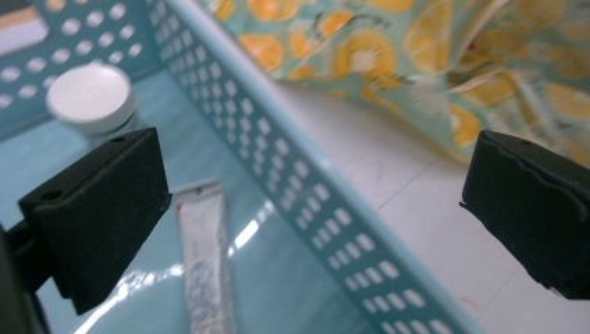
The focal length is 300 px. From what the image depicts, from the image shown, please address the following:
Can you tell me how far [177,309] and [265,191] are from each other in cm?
8.7

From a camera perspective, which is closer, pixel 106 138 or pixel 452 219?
pixel 106 138

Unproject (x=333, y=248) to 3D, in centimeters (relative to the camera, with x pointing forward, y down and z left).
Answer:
(16.5, 4.4, -2.1)

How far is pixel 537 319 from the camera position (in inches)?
7.85

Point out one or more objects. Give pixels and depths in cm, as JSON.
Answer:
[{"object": "basket wall", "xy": [292, 173], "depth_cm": 15.7}, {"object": "tube", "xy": [206, 272], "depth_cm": 16.7}]

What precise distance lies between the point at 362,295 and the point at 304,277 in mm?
39

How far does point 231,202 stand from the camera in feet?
0.669

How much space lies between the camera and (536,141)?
0.259 m

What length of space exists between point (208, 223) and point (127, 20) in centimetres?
15.2

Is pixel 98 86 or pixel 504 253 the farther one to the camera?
pixel 504 253

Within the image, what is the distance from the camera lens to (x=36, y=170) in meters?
0.198

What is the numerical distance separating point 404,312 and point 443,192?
4.83 inches

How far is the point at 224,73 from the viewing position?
0.161 metres

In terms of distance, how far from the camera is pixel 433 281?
0.118 metres

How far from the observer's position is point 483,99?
0.885 ft

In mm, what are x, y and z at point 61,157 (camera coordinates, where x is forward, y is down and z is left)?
(203, -6, 158)

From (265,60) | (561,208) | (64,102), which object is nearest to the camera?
(561,208)

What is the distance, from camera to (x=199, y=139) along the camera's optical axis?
0.222m
